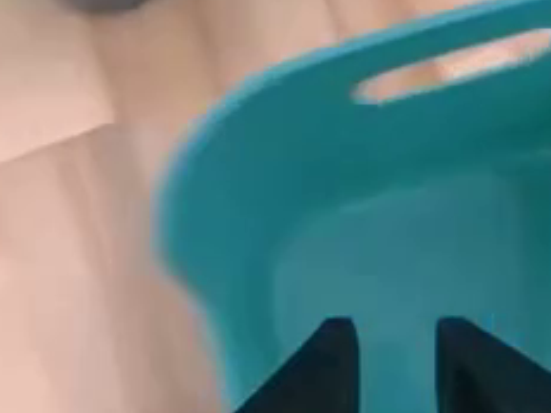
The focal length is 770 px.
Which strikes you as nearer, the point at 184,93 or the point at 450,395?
the point at 450,395

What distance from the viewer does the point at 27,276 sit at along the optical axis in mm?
226

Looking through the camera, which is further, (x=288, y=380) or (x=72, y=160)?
(x=72, y=160)

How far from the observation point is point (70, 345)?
0.221 m

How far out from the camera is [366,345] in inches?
8.35

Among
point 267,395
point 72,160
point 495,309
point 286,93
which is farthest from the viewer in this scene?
point 72,160

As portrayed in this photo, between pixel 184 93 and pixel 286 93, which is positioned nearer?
pixel 286 93

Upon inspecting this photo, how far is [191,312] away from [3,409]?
57mm

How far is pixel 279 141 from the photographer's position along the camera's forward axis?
173mm

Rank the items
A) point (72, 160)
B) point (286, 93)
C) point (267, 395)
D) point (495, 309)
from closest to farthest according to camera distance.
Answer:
point (267, 395)
point (286, 93)
point (495, 309)
point (72, 160)

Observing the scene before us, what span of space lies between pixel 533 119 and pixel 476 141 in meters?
0.016

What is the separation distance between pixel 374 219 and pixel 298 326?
0.037m

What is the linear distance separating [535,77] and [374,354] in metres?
0.086

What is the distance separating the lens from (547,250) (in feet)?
0.704

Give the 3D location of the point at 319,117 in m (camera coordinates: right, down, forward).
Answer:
(0.010, -0.020, 0.172)

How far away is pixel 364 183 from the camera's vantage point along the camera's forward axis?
0.216 meters

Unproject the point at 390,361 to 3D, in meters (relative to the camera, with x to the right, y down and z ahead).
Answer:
(0.032, 0.043, 0.211)

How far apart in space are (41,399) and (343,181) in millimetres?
103

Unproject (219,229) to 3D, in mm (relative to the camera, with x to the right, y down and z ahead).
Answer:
(-12, 5, 174)

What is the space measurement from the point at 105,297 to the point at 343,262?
68mm

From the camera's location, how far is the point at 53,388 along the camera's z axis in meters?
0.218

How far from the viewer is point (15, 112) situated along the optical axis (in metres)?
0.237

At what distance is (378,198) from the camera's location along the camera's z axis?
0.220 m
